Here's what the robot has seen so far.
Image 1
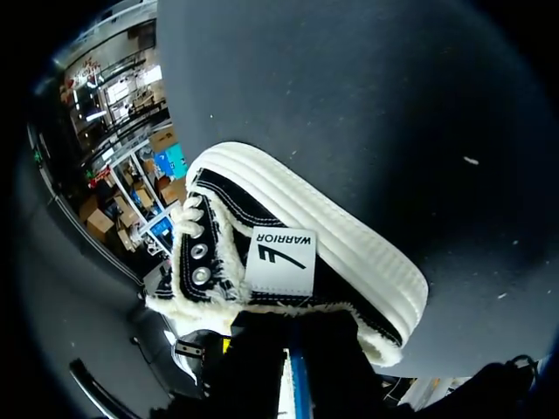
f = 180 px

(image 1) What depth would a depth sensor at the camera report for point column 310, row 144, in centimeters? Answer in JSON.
{"estimate_cm": 9.6}

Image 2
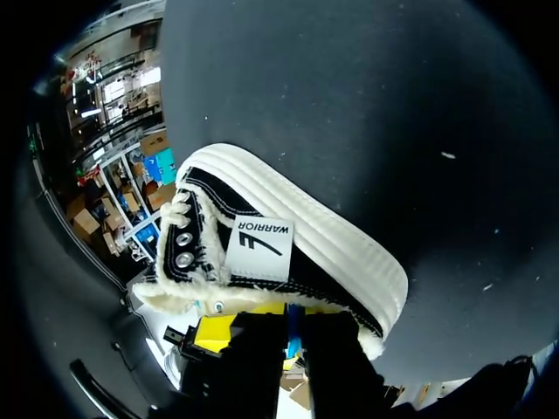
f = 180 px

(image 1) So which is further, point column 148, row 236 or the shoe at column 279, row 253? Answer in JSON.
{"estimate": "point column 148, row 236"}

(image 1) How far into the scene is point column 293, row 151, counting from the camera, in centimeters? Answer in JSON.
{"estimate_cm": 11.0}

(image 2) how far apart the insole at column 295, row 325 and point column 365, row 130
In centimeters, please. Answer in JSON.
{"estimate_cm": 9.8}

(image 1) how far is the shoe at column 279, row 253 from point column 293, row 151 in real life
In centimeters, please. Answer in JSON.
{"estimate_cm": 6.3}

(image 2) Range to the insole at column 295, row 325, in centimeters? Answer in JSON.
{"estimate_cm": 7.8}

